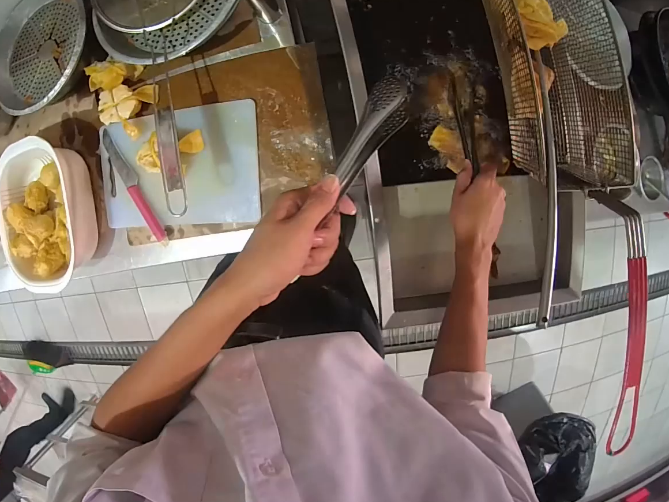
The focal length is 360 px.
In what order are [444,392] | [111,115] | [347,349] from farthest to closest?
1. [111,115]
2. [444,392]
3. [347,349]

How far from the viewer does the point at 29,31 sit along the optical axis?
38.7cm

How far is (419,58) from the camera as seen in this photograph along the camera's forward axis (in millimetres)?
582

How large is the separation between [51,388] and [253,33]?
240.0 cm

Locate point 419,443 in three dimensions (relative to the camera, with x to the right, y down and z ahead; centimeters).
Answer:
(7.6, 15.7, 25.7)

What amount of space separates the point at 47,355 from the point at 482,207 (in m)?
2.37

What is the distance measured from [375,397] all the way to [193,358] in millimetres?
173

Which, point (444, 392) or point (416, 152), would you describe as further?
point (416, 152)

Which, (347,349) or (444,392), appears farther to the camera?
(444,392)

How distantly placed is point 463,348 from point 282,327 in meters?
0.24

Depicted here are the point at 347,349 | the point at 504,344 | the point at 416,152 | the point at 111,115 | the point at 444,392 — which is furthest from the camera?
the point at 504,344

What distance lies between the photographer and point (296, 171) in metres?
0.52

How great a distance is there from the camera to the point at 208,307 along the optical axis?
0.29 metres

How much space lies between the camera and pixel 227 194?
53.5 centimetres

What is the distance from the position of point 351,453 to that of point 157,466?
0.479ft

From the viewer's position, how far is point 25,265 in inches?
19.04

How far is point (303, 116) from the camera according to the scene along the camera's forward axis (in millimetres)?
498

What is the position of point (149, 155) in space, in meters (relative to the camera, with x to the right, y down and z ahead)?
(-0.272, -0.148, 0.464)

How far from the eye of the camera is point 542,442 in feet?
3.57

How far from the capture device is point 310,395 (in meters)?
0.28

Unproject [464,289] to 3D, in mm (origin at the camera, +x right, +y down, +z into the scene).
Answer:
(175, 49, 451)

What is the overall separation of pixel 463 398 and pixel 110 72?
2.317ft

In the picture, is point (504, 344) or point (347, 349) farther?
point (504, 344)
